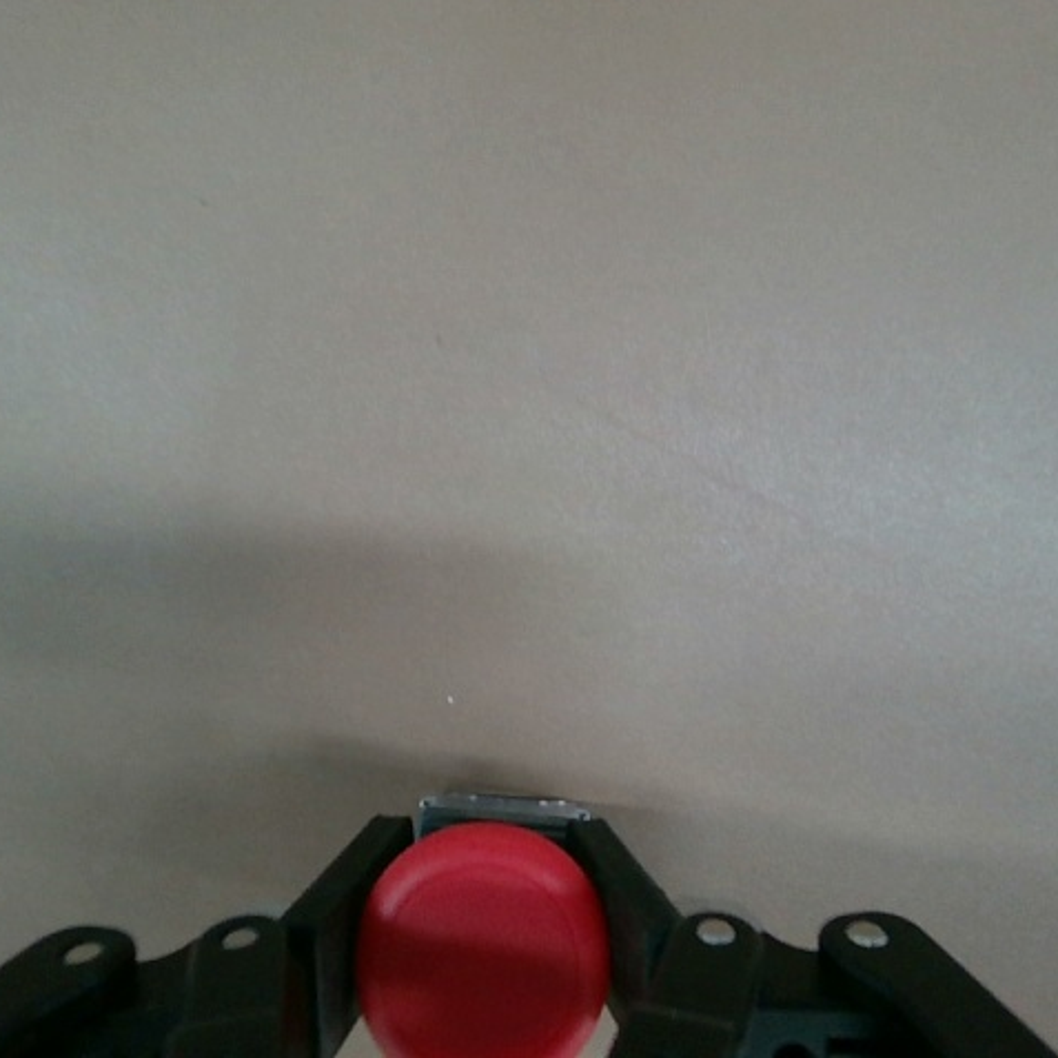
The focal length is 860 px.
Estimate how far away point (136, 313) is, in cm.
19.6
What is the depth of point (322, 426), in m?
0.20
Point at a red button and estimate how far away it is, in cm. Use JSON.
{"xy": [482, 948], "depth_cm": 12.7}
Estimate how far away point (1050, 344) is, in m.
0.20
